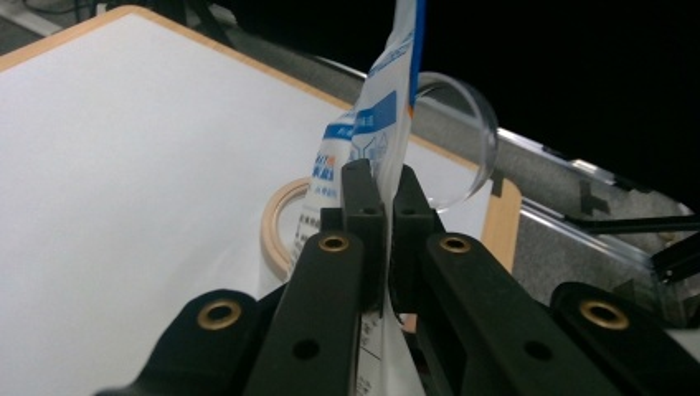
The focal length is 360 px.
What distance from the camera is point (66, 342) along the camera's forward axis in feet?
0.77

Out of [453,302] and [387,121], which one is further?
[387,121]

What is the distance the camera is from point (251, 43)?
1465mm

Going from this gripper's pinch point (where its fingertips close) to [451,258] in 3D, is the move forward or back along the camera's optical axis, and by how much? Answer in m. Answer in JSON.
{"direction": "back", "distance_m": 0.035}

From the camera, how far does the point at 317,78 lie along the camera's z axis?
1.42 metres

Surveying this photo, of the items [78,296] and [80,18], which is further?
[80,18]

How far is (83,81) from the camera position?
370 millimetres

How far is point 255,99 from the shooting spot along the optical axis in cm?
41.2

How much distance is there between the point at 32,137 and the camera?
31.8 centimetres

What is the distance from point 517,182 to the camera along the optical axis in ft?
4.53

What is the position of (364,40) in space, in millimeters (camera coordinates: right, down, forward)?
(49, -554, 1252)

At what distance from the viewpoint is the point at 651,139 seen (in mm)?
1138

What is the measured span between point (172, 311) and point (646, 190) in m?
1.66

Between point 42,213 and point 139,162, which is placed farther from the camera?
point 139,162

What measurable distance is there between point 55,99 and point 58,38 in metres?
0.11

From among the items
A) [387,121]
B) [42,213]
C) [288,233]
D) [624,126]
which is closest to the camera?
[387,121]

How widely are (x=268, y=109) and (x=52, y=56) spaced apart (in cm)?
23.3

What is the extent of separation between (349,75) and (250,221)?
49.65 inches

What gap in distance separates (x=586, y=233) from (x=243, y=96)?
1.34 metres

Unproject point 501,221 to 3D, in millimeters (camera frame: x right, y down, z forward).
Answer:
(170, 26, 403)

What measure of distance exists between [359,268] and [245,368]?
2.7cm

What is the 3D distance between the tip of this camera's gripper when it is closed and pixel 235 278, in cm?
21.3

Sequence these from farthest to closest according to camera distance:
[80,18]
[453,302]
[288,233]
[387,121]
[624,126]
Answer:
[80,18] → [624,126] → [288,233] → [387,121] → [453,302]

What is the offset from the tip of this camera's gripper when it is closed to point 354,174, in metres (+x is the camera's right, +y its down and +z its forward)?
(-0.003, -0.003, 0.003)

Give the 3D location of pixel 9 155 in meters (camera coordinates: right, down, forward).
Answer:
(-0.291, -0.036, 0.303)

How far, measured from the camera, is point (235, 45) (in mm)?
1436

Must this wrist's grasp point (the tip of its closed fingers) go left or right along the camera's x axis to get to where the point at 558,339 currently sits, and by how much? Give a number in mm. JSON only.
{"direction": "right", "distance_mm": 26}
